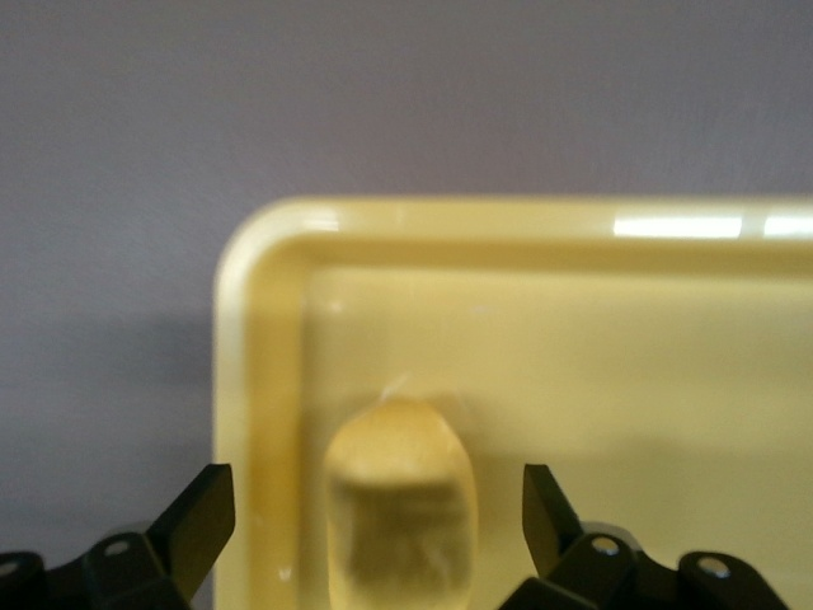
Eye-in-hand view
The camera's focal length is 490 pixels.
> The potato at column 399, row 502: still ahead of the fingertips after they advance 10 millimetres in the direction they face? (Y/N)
Y
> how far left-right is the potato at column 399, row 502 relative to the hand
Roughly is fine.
Right by 6 millimetres
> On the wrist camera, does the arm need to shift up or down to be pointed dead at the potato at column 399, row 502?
Down
